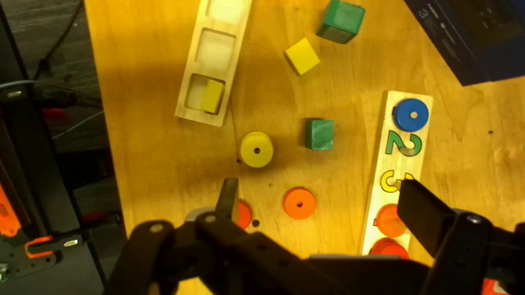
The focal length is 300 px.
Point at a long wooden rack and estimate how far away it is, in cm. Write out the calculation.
Position in the image: (394, 163)
Edges: (372, 171), (418, 178)
Size in the image = sqrt((418 - 372)**2 + (178 - 171)**2) = 47 px
Physical size ~ 5.5 cm
Depth = focal length * physical size / size in the image = 300 * 5.5 / 47 = 35.1 cm
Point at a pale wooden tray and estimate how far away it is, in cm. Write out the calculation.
Position in the image: (200, 116)
Edges: (188, 52), (237, 64)
Size in the image = sqrt((237 - 188)**2 + (64 - 52)**2) = 50 px
Physical size ~ 5.4 cm
Depth = focal length * physical size / size in the image = 300 * 5.4 / 50 = 32.4 cm
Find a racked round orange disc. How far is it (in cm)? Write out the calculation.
Position in the image: (385, 221)
Edges: (382, 207), (394, 238)
Size in the image = sqrt((394 - 382)**2 + (238 - 207)**2) = 33 px
Physical size ~ 3.8 cm
Depth = focal length * physical size / size in the image = 300 * 3.8 / 33 = 34.5 cm
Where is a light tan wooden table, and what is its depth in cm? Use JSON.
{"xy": [156, 164], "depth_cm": 34.7}
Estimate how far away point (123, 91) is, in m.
0.339
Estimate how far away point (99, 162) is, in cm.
63.8
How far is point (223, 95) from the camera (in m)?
0.327
